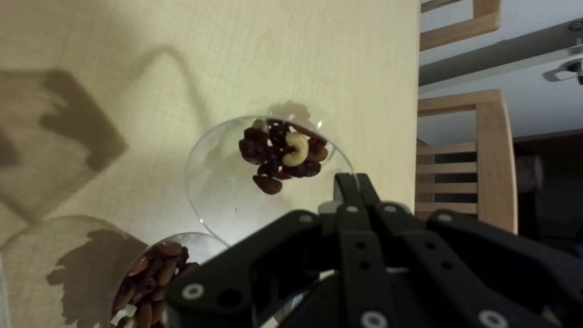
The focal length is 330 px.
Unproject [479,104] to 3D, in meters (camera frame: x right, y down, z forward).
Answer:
(0.401, -0.130, 0.720)

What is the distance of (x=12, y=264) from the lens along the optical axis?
0.679 feet

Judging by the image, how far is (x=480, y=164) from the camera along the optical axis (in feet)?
2.361

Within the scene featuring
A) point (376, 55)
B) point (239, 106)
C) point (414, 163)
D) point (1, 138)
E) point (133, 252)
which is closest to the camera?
point (1, 138)

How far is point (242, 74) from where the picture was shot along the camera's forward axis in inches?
13.66

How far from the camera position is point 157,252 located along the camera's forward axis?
0.752 ft

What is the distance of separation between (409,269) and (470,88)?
1650mm

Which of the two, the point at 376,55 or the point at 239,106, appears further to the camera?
the point at 376,55

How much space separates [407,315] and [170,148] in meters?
0.249

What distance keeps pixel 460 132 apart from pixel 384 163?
5.981ft

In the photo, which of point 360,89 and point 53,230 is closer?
point 53,230

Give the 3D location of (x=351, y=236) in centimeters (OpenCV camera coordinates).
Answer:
(1.8, 2.2, 10.2)

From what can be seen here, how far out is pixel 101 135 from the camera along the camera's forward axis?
24.9 cm

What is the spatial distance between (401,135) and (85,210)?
48.7 centimetres

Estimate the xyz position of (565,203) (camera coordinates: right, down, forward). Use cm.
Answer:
(213.7, 30.3, 262.9)

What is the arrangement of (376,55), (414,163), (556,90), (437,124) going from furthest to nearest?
(437,124) → (556,90) → (414,163) → (376,55)

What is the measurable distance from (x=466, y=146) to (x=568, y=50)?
94.6 cm

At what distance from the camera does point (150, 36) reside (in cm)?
28.2

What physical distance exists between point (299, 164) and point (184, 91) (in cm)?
16.5

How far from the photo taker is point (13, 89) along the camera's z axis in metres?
0.215

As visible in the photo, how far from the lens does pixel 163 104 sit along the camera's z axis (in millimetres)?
285

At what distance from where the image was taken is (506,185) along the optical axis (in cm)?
68.6

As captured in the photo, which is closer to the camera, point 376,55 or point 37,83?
point 37,83
